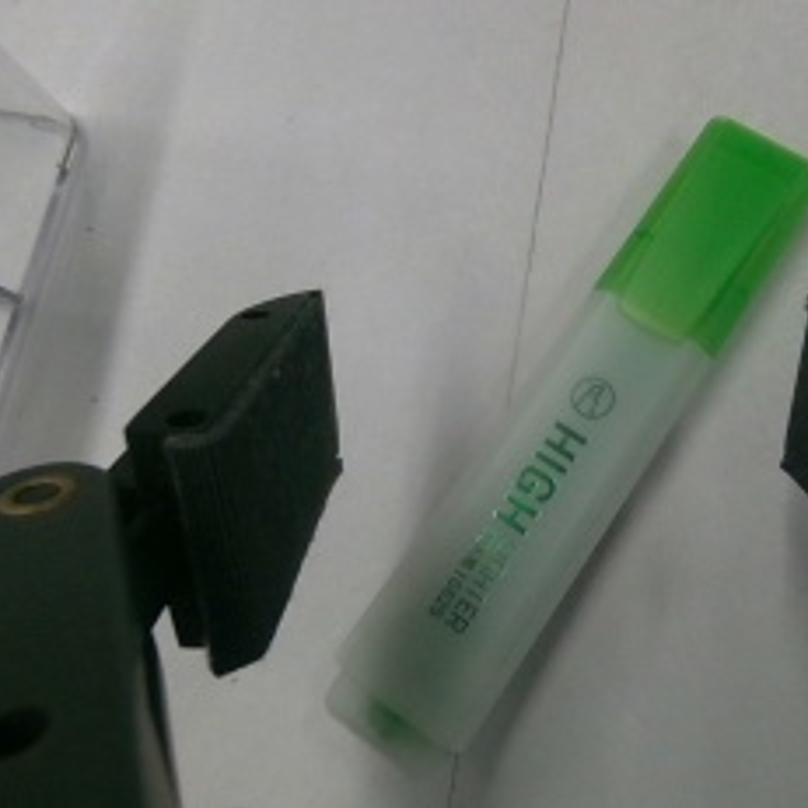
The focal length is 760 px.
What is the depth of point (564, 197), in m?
0.149
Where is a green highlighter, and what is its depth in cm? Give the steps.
Location: (578, 428)
Endpoints: (379, 736), (766, 141)
Span in the image = √((766 - 379)² + (736 - 141)²) = 710 px
True span ≈ 11.9 cm
Distance from the camera = focal length · true span / span in the image = 760 · 11.9 / 710 = 12.7 cm
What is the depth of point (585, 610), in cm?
13.2
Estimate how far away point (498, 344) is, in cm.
14.4
